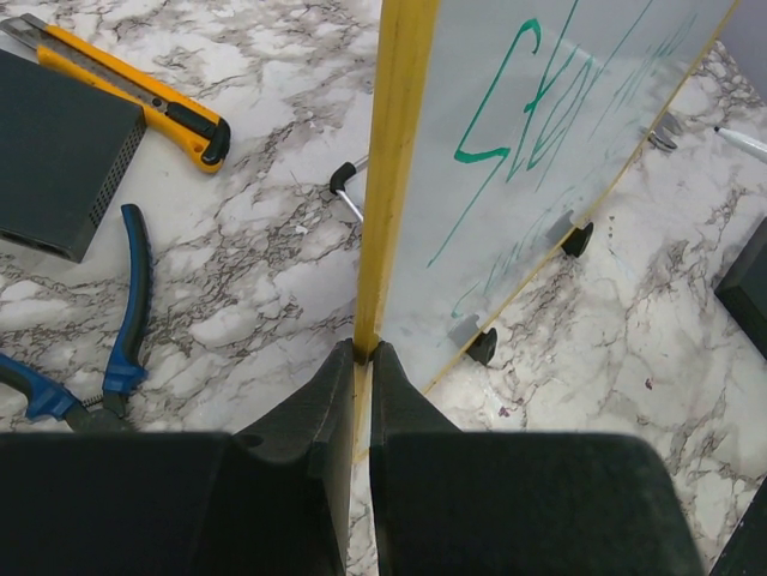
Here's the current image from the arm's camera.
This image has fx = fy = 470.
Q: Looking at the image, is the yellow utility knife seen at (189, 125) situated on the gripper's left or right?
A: left
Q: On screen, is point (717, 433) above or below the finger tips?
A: below
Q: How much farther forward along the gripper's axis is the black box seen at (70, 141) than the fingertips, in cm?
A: 15.4 cm
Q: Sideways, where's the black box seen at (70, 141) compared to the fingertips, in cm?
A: left 17.3 cm
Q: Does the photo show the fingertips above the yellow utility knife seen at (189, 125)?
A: no
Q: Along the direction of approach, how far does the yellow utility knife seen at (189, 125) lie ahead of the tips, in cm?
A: 19.1 cm
